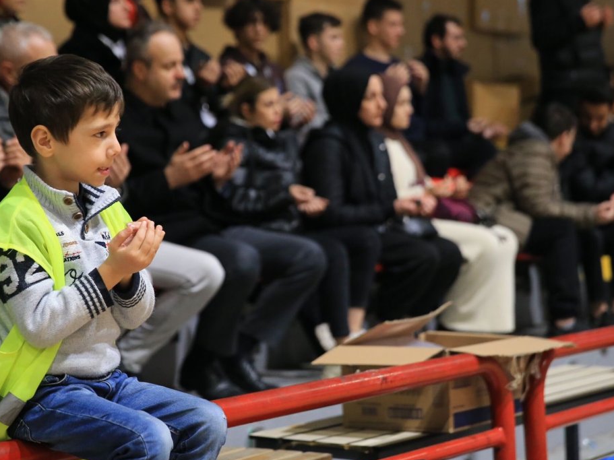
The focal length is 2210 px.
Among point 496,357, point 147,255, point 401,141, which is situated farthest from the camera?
point 401,141

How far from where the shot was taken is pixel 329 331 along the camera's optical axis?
326 inches

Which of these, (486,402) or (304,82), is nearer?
(486,402)

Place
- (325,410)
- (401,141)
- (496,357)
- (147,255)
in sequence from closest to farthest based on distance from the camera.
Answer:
(147,255) → (496,357) → (325,410) → (401,141)

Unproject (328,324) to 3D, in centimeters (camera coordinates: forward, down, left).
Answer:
(826, 36, -8)

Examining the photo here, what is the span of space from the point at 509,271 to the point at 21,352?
6213mm

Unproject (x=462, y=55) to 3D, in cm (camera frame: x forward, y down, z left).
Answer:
(1581, -125, -111)

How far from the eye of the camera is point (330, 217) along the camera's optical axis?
8641mm

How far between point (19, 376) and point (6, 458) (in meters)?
0.14

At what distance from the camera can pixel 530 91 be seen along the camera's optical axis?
16204 millimetres

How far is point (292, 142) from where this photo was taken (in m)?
9.03

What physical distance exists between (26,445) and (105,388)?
0.74 feet

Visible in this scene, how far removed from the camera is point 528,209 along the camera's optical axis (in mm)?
10305

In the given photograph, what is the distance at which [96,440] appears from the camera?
341cm

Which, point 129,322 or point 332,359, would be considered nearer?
point 129,322

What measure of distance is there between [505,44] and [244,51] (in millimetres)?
6173

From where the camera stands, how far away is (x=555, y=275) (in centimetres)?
1000

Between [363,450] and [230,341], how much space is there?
2074mm

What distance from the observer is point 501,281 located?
9453mm

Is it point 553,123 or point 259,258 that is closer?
point 259,258

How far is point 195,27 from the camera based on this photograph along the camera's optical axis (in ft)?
38.0

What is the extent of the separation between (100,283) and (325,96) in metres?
5.94

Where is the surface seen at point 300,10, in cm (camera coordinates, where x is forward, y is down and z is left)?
(1227, -122, 4)
